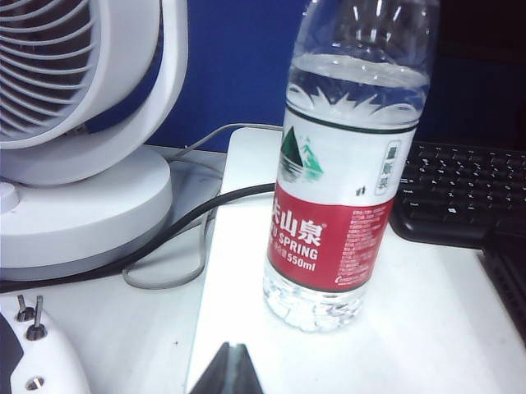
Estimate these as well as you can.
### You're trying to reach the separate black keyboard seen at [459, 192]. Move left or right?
Hmm, right.

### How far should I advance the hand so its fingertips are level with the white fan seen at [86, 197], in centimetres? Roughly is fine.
17cm along the approach axis.

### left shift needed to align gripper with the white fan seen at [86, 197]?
yes

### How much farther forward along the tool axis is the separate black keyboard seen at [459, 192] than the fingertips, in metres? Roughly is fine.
It's 0.22m.

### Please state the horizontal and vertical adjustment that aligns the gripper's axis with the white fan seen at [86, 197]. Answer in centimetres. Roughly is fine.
It's 12cm to the left and 5cm down in the gripper's frame.

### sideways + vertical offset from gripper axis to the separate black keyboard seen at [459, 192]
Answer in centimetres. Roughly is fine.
Move 17cm to the right and 7cm down.

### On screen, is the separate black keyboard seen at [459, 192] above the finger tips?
Yes.

